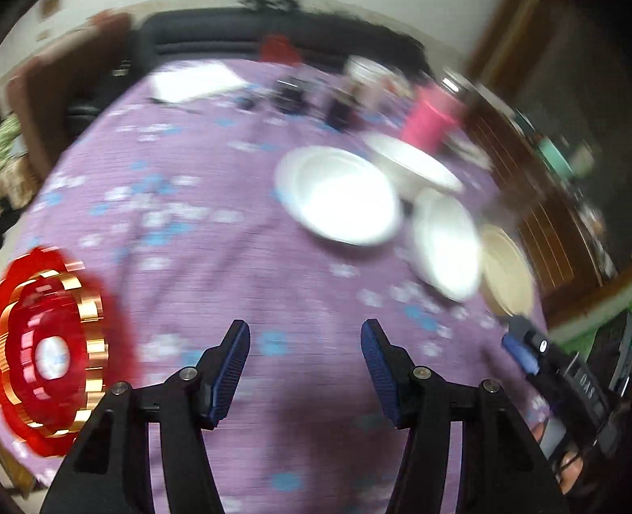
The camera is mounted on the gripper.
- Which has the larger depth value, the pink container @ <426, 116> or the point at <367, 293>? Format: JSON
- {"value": "pink container @ <426, 116>"}
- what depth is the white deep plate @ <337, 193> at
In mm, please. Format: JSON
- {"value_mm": 309}
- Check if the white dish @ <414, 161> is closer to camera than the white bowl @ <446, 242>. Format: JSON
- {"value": false}
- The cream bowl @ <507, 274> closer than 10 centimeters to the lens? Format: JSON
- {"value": false}
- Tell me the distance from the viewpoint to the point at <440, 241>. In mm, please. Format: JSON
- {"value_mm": 261}
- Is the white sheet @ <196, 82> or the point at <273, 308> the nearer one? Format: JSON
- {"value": "point at <273, 308>"}
